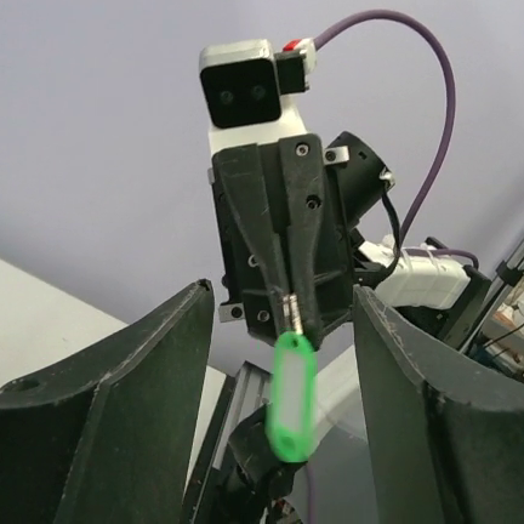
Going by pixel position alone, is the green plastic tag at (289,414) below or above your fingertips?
The green plastic tag at (289,414) appears below the fingertips in the photo.
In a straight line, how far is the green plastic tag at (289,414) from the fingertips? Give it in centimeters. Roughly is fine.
My estimate: 5 centimeters.
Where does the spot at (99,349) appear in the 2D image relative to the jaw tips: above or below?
The spot at (99,349) appears below the jaw tips in the 2D image.
